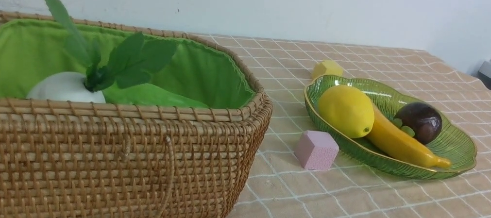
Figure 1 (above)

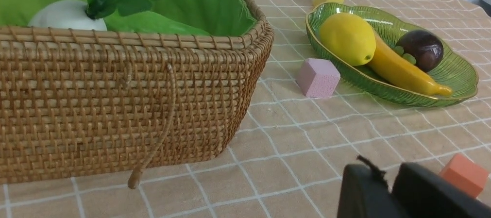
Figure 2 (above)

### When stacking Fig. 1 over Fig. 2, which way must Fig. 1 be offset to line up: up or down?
Up.

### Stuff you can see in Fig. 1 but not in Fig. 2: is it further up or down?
Up.

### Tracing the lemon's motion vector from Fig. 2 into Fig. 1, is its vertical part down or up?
Down.

